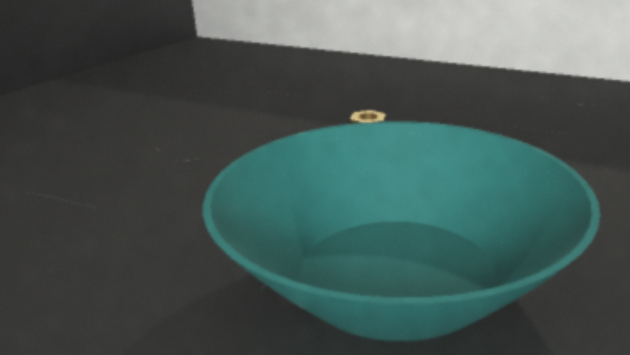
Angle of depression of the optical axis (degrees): 25
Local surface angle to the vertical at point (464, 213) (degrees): 40
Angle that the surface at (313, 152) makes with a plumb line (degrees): 35
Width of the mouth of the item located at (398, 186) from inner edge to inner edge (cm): 21
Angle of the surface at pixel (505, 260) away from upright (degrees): 40
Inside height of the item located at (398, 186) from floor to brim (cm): 6
